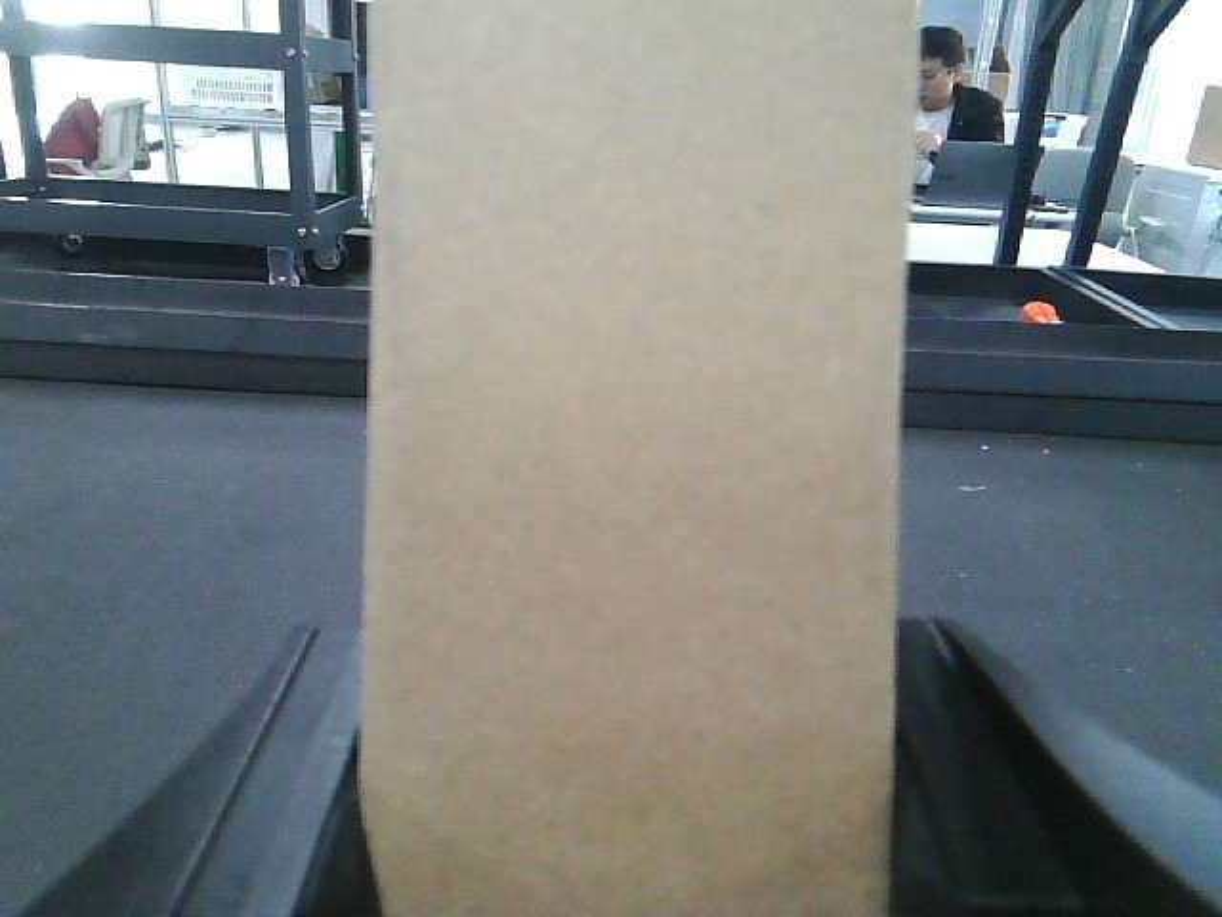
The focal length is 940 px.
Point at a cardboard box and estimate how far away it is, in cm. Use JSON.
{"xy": [631, 383], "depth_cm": 8.8}
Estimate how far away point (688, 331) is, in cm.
8.7
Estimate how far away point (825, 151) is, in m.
0.086
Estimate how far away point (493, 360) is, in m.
0.088
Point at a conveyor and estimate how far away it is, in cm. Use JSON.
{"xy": [155, 554], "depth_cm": 65.4}
